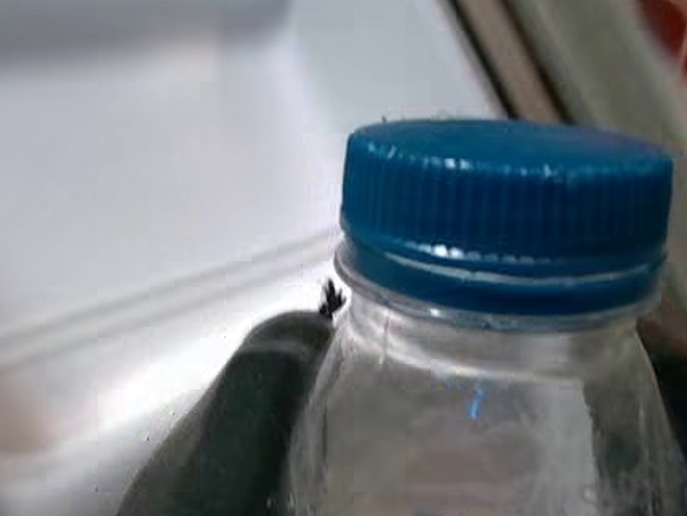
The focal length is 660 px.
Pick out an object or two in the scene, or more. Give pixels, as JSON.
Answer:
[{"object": "clear plastic water bottle", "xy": [482, 407]}]

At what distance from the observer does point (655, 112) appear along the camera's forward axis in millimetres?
867

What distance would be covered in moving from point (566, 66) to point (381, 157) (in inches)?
35.68

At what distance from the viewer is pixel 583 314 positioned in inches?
2.37

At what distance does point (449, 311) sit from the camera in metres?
0.062

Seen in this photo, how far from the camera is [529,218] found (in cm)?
5.6

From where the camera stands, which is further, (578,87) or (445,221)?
(578,87)

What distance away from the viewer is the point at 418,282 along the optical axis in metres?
0.062

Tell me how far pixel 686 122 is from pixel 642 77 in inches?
3.53

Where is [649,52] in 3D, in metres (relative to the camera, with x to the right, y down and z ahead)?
(0.420, -0.284, 0.859)

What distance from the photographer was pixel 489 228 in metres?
0.057

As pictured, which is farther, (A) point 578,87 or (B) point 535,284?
(A) point 578,87

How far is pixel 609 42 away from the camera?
870mm

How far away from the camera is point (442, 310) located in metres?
0.063

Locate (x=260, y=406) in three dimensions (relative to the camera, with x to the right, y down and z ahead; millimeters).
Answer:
(-8, 15, 68)
